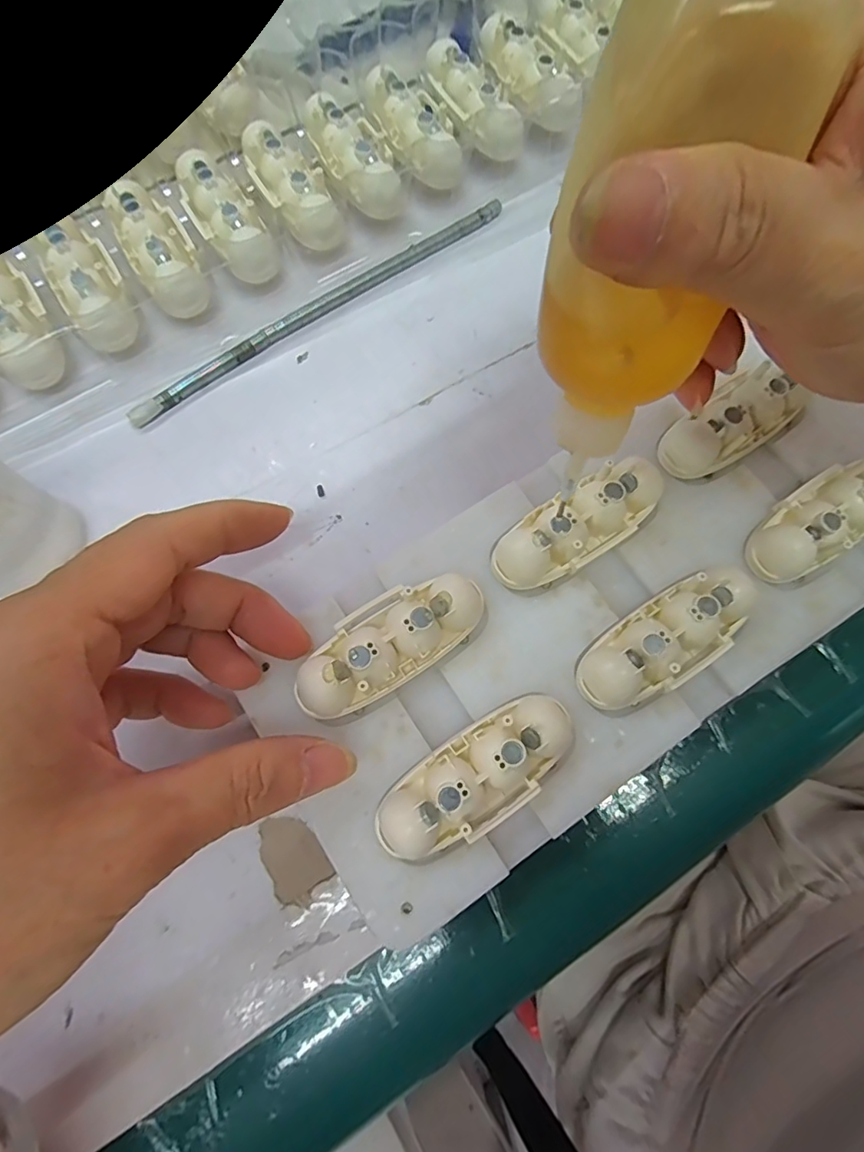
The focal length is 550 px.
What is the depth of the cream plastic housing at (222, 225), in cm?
22.6
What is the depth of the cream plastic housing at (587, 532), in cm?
18.0
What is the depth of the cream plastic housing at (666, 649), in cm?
17.0
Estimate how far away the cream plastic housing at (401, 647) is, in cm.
16.9
